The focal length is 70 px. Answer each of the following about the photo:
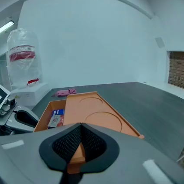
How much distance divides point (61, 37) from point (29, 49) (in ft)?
1.158

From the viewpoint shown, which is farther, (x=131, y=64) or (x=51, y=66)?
(x=131, y=64)

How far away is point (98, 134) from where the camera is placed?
0.233ft

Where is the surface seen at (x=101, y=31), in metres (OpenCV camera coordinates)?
(0.122, -0.650, 0.571)

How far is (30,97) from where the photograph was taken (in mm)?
306

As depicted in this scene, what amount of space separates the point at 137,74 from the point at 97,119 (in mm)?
1013

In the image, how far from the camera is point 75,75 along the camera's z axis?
66.2cm

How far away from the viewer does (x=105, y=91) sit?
535 mm

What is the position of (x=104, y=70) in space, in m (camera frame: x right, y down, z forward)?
(0.147, -0.246, 0.724)

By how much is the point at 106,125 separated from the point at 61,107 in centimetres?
21.0

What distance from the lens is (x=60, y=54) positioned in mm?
551

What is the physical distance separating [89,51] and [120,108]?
601mm

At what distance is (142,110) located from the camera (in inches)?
10.94

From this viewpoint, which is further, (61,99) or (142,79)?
(142,79)

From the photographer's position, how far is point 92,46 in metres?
0.606

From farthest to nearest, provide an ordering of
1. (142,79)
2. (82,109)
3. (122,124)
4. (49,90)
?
(142,79) > (49,90) > (82,109) > (122,124)

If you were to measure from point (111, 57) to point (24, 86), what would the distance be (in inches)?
34.07

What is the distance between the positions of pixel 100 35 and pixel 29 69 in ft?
2.438

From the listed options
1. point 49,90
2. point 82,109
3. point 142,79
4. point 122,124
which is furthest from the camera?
point 142,79

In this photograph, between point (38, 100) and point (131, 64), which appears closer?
point (38, 100)

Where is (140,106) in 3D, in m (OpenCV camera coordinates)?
(0.254, 0.075, 0.310)

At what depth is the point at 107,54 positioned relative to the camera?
0.671m

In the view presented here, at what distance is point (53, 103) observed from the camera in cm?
24.7
